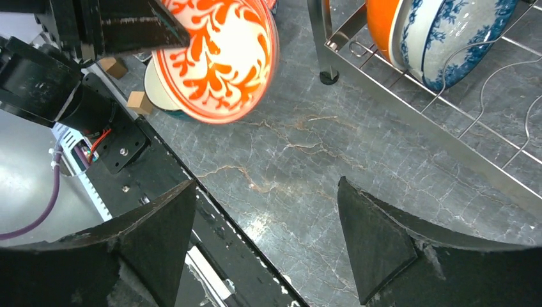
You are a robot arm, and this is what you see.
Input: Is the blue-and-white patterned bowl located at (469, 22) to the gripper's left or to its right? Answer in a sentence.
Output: In this image, the blue-and-white patterned bowl located at (469, 22) sits on the gripper's right.
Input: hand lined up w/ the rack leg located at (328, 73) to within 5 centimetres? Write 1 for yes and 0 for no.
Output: 0
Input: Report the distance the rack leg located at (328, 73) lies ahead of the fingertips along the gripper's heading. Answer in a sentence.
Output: In the gripper's forward direction, the gap from the tips to the rack leg located at (328, 73) measures 20.2 centimetres.
